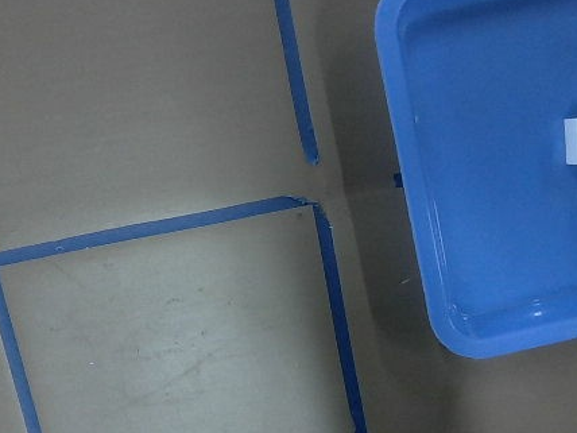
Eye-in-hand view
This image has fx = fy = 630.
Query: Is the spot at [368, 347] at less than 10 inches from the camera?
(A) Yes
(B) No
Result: B
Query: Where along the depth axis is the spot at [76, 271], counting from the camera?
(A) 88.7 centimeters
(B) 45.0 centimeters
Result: B
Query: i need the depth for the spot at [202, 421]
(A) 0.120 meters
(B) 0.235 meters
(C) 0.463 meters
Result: C
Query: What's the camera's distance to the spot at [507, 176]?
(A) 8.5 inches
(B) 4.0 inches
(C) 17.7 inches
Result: C
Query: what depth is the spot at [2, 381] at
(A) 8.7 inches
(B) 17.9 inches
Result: B
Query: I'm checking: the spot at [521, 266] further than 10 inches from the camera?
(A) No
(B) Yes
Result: B
